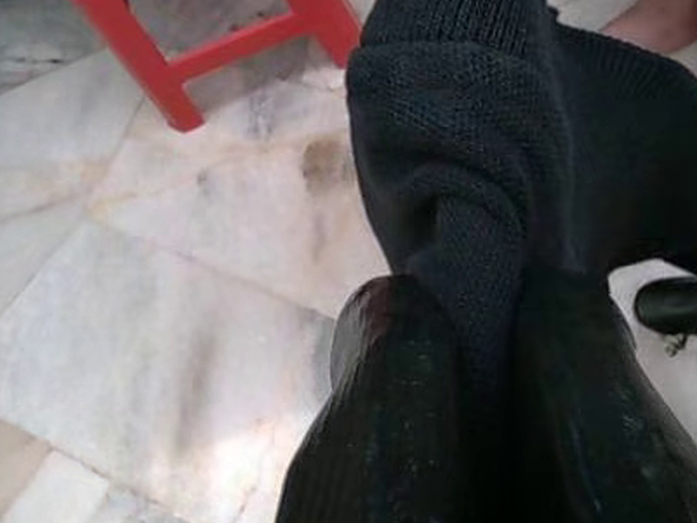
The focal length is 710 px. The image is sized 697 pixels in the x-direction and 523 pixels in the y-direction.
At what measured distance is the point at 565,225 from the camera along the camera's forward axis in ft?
0.303

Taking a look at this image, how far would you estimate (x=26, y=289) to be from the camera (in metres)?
1.073

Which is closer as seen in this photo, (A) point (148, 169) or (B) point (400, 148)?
(B) point (400, 148)

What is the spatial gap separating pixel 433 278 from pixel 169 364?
3.035ft

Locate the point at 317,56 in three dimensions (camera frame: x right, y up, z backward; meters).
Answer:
(-0.044, 0.299, -1.039)

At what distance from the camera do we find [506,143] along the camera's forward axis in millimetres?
89

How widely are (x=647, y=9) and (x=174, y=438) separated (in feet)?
2.708

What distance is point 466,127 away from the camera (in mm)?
89

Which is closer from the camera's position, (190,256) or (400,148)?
(400,148)

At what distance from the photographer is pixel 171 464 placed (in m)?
0.920

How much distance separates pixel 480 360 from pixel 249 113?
100.6 centimetres

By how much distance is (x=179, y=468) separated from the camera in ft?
3.004

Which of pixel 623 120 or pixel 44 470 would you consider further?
pixel 44 470

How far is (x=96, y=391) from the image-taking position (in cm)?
98.8

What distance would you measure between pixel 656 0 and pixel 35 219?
931 millimetres

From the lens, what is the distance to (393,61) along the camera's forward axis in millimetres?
95

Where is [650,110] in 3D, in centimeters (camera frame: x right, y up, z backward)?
(5.7, 2.8, -12.7)
